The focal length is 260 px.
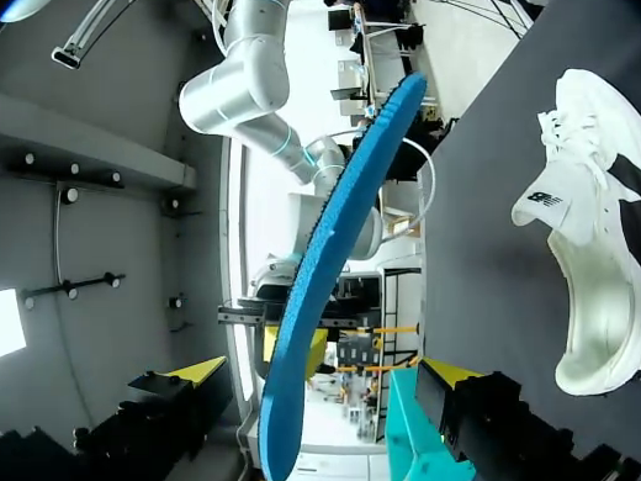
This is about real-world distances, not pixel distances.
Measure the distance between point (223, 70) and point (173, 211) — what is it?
313.7cm

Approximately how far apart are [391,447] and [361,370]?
2.162m

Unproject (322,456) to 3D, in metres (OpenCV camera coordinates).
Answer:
(0.012, 2.819, 2.548)

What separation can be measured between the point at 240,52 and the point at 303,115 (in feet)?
11.069

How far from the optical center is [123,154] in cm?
170.6

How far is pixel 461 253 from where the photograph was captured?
22.72 inches

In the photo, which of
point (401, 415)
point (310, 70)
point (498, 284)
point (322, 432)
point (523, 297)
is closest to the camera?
point (523, 297)

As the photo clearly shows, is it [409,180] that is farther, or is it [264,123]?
[409,180]

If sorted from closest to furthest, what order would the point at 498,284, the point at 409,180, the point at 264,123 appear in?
the point at 498,284, the point at 264,123, the point at 409,180

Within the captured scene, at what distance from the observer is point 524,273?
1.022ft

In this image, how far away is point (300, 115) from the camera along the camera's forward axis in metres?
3.368

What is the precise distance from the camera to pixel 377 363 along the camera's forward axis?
273.2cm

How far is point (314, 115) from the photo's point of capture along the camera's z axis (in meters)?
3.344

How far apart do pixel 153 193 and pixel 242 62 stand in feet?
9.820

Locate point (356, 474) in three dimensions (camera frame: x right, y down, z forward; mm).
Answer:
(432, 2783, 2164)

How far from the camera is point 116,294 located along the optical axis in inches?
77.49

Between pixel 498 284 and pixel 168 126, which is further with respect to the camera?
pixel 168 126

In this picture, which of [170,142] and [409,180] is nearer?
[409,180]

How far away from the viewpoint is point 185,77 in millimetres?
2904

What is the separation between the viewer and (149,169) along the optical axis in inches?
82.67

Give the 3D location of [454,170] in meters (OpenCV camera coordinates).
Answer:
(0.344, -0.188, 0.598)

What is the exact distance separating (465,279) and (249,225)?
3.177 meters

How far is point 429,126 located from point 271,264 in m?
2.688
